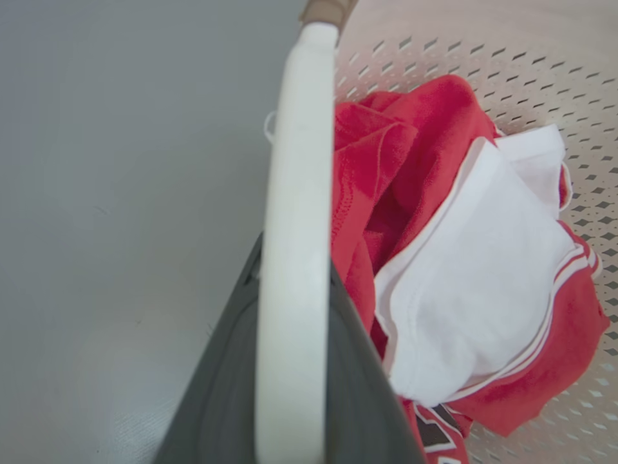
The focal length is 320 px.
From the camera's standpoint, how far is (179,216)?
19.1 centimetres

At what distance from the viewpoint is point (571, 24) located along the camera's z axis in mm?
138

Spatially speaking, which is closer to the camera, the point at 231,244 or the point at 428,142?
the point at 428,142

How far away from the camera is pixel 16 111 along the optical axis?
6.50 inches

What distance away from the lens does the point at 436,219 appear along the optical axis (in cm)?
13.2

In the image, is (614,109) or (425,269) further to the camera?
(614,109)

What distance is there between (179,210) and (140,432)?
0.136 meters

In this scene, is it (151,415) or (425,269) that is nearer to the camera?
(425,269)

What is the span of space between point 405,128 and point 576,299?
0.152 meters

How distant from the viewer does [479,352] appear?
155 millimetres

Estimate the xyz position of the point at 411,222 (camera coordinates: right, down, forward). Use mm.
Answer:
(41, -4, 133)

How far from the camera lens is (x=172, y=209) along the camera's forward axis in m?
0.189

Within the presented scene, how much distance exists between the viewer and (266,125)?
21.0 centimetres

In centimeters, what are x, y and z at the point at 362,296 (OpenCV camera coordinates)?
(1.8, 2.2, 11.4)

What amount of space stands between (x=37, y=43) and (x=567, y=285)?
1.134ft

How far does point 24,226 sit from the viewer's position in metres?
0.165

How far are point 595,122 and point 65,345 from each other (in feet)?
1.103

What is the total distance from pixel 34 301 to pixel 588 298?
316mm

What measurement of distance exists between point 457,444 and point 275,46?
251 mm

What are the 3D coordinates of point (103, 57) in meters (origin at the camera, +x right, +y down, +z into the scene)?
(-0.130, -0.111, 0.181)

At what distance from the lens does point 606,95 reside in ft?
0.575
